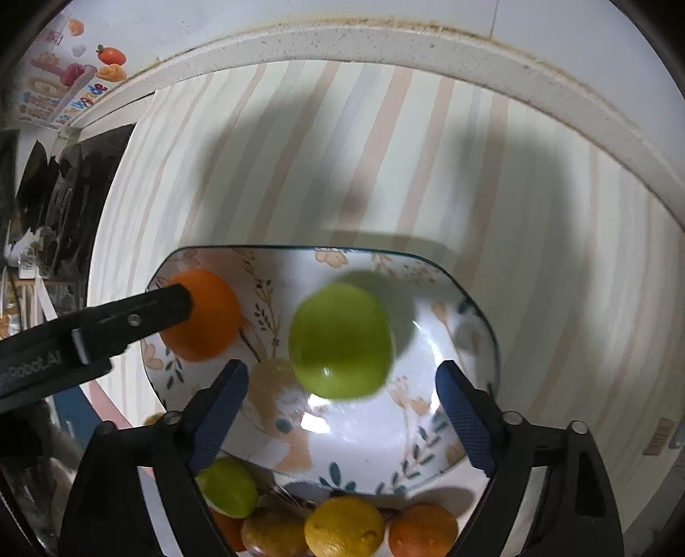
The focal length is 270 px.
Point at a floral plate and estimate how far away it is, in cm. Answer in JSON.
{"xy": [427, 427], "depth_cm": 14.9}
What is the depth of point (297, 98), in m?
0.180
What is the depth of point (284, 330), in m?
0.176
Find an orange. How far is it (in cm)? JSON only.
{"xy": [210, 319], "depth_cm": 14.8}
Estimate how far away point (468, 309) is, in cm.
12.8
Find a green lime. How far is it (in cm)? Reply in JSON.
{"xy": [340, 340], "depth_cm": 11.7}
